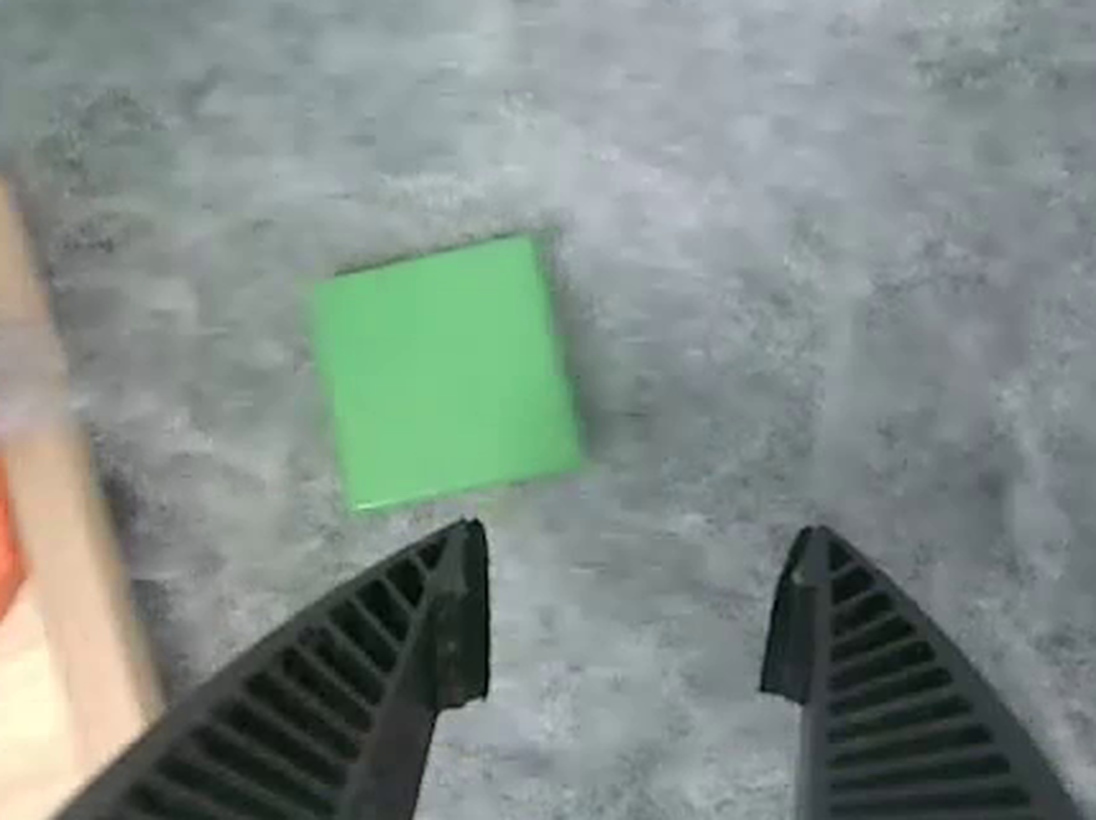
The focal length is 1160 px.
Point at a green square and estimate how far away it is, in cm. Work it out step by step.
Pixel: (445, 369)
Endpoints: (325, 398), (564, 347)
Size in pixels = √((564 − 325)² + (398 − 347)²) = 244 px
Physical size ≈ 3.8 cm
Depth = focal length × physical size ÷ size in pixels = 1160 × 3.8 ÷ 244 = 18.1 cm
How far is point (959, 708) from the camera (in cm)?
10.0
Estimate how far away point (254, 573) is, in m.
0.18
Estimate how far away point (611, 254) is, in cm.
18.7
